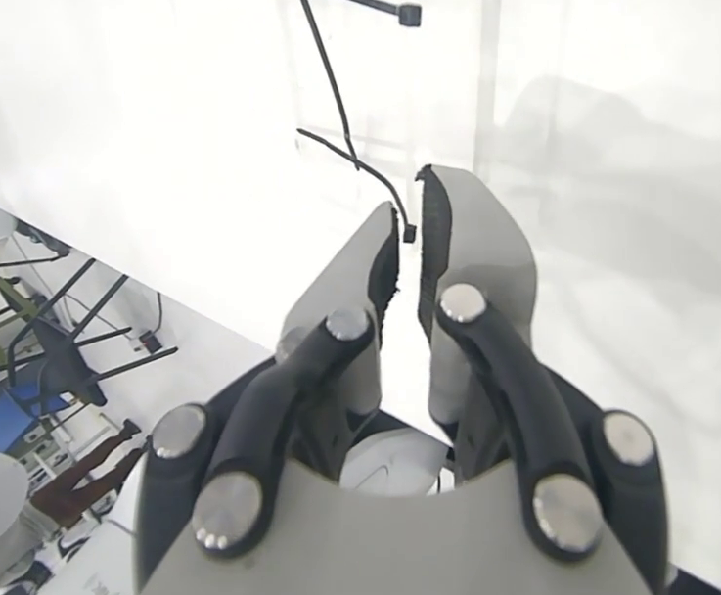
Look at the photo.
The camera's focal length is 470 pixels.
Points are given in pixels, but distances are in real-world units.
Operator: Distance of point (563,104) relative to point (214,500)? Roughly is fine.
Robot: About 12 centimeters
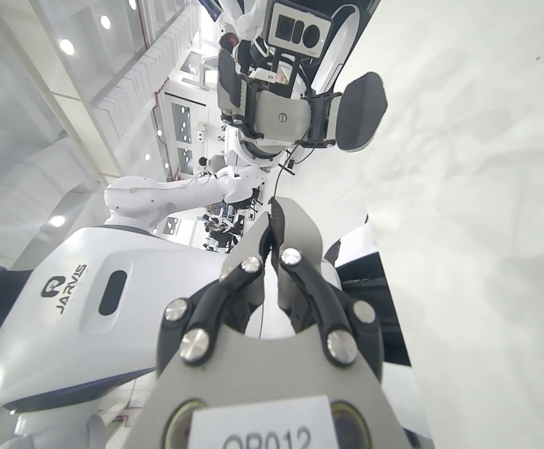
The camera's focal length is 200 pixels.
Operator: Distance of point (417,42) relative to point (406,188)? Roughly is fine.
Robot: About 20 centimeters
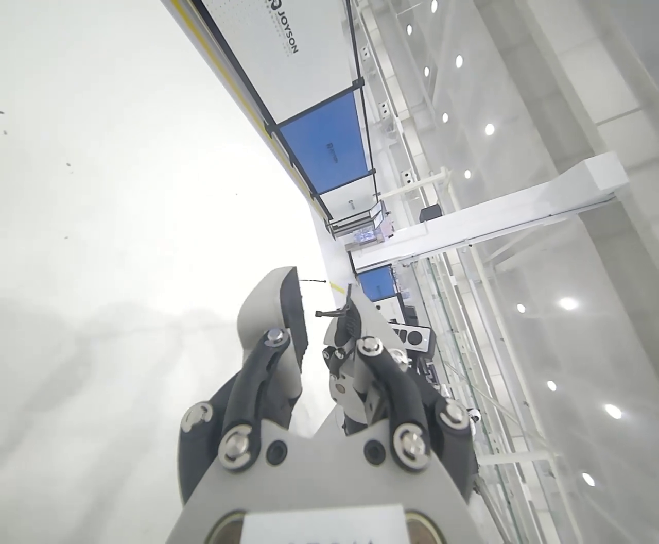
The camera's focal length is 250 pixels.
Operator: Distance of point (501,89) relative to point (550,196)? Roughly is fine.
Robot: About 175 centimeters
